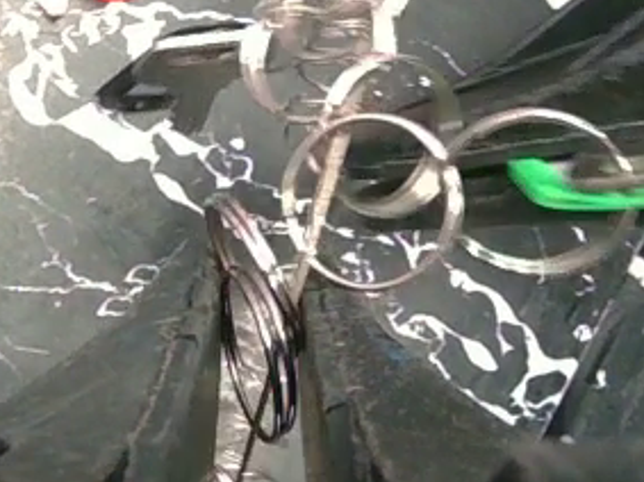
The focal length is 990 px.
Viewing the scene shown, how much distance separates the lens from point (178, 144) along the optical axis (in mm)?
313

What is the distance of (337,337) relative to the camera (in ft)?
0.343

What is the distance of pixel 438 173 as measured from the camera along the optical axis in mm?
140

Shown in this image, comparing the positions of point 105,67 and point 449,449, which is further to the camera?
point 105,67

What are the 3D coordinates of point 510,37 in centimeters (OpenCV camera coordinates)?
(6.9, -7.5, 36.1)

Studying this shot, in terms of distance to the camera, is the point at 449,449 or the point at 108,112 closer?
the point at 449,449

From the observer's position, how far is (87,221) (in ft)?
0.988

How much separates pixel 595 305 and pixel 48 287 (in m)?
0.193

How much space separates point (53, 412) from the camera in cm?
8.4

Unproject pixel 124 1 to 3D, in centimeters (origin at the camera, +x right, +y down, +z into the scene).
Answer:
(-6.4, -7.7, 30.9)

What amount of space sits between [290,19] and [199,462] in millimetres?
75

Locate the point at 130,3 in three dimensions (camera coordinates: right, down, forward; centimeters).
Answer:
(-6.2, -7.7, 31.1)

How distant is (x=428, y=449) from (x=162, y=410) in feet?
0.078

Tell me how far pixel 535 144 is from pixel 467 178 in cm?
1.4

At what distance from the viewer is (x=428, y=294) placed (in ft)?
1.118

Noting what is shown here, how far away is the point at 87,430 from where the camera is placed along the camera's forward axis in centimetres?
8.0

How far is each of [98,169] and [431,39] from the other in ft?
0.417

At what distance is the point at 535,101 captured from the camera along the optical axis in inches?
5.20

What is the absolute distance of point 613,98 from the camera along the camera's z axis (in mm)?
125
